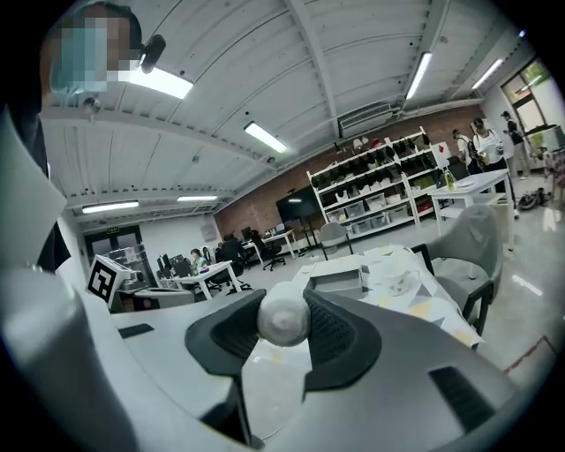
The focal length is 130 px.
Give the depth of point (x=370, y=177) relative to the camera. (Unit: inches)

about 102.6 in

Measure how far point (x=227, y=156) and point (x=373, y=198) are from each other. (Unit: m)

about 3.487 m

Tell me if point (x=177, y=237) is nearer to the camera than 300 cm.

no

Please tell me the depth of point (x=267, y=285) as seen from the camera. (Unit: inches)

about 99.6 in

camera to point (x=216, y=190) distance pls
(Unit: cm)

about 431.5 cm

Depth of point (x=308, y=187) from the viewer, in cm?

about 343.7 cm

